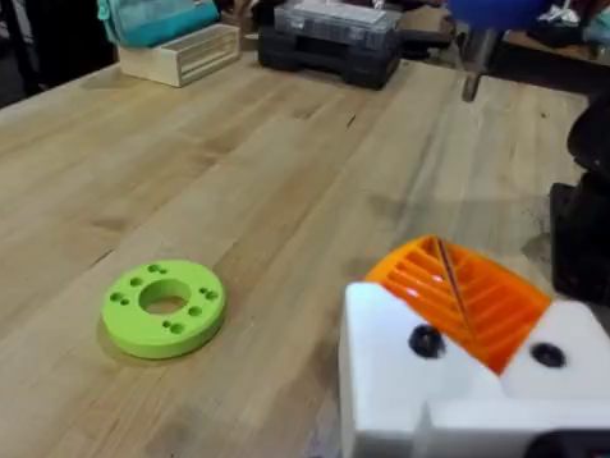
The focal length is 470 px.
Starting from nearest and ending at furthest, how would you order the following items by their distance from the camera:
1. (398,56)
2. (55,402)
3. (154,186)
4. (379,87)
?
(55,402), (154,186), (379,87), (398,56)

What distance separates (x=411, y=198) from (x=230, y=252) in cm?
21.9

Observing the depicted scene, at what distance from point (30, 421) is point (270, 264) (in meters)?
0.210

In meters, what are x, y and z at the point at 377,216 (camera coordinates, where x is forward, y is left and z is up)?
(0.495, -0.078, 0.013)

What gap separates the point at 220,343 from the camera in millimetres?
350

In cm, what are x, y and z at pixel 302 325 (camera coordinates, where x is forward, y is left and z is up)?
(36.9, 0.2, -7.7)

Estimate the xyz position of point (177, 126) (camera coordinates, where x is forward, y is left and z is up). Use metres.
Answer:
(0.634, 0.171, 0.138)

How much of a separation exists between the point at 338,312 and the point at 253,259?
0.097 metres

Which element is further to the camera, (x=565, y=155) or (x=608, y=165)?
(x=565, y=155)

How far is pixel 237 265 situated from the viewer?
0.420 m

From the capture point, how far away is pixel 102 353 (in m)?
0.336

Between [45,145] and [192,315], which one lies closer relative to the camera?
[192,315]

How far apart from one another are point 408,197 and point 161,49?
44.8 centimetres

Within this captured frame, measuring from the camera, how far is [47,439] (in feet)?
0.936

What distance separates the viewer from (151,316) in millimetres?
340

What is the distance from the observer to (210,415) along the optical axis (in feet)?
0.999

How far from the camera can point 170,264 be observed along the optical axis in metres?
0.386

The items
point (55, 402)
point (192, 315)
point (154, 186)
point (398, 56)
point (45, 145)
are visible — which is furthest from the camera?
point (398, 56)

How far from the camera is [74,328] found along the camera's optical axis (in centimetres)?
35.4

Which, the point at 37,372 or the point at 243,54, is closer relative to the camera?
the point at 37,372

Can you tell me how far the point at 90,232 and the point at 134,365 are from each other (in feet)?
0.554

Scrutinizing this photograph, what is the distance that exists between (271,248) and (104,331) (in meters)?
0.159

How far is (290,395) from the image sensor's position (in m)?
0.319
